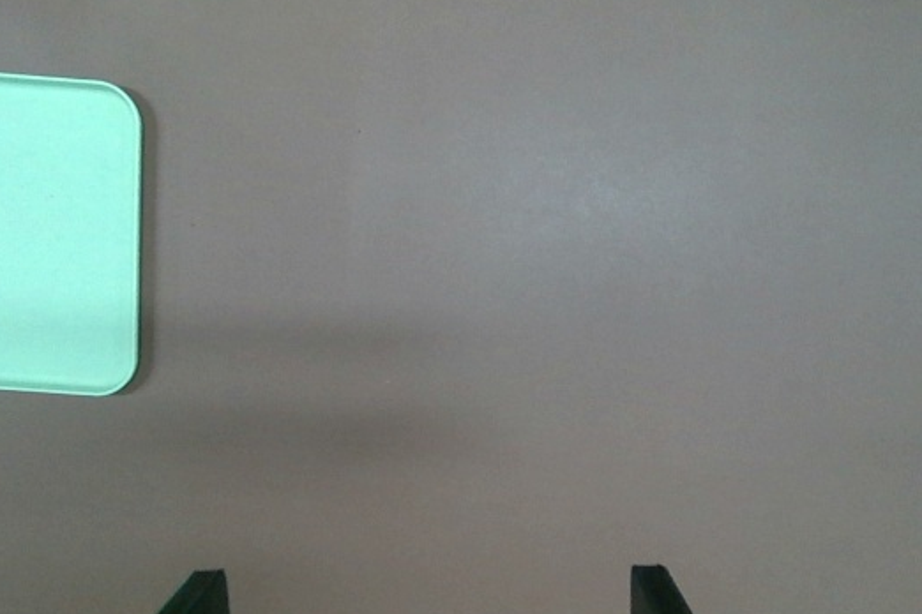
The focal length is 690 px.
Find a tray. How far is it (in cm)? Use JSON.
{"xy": [22, 163], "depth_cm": 57.2}
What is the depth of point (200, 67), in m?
0.567
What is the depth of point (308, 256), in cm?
58.6
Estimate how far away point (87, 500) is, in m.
0.608
